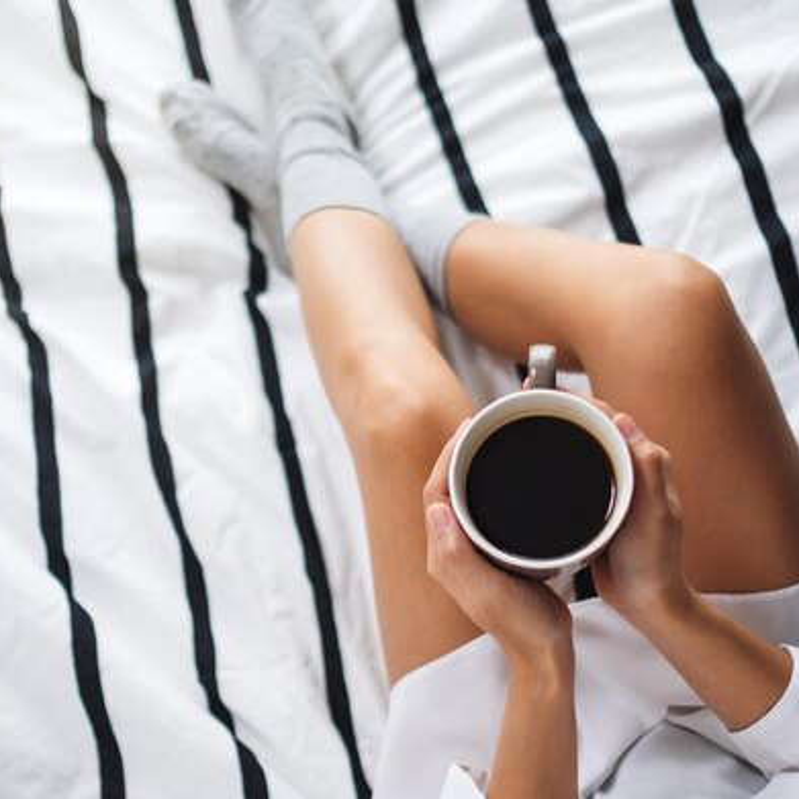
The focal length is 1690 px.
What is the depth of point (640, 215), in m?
1.151
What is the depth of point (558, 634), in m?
0.853
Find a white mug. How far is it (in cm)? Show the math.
Location: (556, 409)
Opposite edges: (536, 346), (556, 589)
Size in pixels = √((556 − 536)² + (589 − 346)²) = 244 px
Physical size ≈ 11.5 cm
Depth = focal length × physical size ÷ size in pixels = 1690 × 11.5 ÷ 244 = 79.7 cm
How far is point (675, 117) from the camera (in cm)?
115.1
